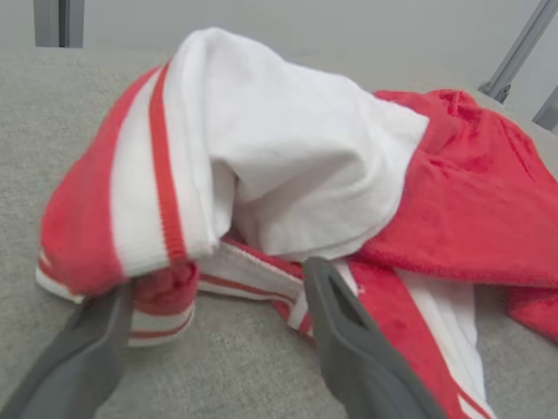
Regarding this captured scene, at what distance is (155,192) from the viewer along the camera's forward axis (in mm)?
92

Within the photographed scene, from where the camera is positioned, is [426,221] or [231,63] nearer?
[231,63]

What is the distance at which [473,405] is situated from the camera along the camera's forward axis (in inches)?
5.62

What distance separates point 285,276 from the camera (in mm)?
150

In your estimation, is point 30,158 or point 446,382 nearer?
point 446,382

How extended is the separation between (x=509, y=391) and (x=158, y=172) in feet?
0.54

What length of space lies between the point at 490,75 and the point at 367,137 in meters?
1.16

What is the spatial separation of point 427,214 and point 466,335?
1.94 inches

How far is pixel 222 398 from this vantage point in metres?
0.13

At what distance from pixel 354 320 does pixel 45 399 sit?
58 mm

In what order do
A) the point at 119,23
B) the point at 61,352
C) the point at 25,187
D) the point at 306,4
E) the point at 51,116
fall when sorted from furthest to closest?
the point at 306,4 > the point at 119,23 > the point at 51,116 > the point at 25,187 > the point at 61,352

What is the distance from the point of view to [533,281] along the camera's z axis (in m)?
0.18

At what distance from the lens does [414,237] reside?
0.17 meters

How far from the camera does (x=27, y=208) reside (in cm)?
16.3

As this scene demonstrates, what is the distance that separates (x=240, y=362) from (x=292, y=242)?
0.04 metres

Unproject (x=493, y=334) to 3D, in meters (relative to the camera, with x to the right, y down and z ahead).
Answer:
(0.095, 0.056, 0.199)

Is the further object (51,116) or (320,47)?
(320,47)

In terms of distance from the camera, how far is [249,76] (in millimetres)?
136

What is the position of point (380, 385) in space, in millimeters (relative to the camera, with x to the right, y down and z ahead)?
(17, 29, 72)

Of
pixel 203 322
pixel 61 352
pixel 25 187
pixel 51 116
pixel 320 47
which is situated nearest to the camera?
pixel 61 352

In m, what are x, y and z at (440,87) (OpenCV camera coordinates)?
(0.173, -0.130, 0.497)

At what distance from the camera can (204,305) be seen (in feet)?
0.51
